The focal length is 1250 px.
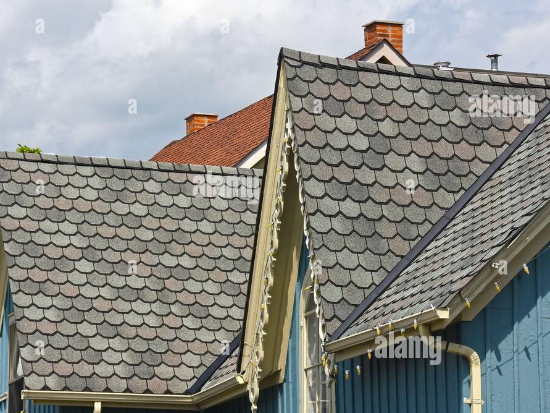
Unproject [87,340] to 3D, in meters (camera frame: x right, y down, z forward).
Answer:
(-2.26, 1.61, 15.04)

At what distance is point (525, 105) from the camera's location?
45.2 ft

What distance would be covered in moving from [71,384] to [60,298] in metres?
1.32

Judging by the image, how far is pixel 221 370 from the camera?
14.7 m

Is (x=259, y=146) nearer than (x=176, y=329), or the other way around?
(x=176, y=329)

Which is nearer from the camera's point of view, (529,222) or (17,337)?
(529,222)

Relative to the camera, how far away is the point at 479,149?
13.1 meters

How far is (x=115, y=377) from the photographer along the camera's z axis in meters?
14.7

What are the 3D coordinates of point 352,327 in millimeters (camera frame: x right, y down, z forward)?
(686, 1065, 11082)

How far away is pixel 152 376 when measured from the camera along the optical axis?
1492cm

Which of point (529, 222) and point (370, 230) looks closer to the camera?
point (529, 222)

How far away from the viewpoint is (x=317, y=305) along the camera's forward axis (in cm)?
1165

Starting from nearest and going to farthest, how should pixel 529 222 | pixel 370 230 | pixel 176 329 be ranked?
pixel 529 222
pixel 370 230
pixel 176 329

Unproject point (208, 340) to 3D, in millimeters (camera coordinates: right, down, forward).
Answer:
(-828, 1668, 15537)

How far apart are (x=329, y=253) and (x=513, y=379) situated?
2567 millimetres

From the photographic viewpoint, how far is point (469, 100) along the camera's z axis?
13712 mm

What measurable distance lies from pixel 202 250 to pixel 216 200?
40.1 inches

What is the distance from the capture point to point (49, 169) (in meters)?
16.9

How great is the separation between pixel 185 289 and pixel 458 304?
695 cm

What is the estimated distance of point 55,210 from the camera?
16.3 m

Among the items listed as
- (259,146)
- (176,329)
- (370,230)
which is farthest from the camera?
(259,146)

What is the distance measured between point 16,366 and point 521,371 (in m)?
9.48

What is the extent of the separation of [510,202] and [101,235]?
270 inches
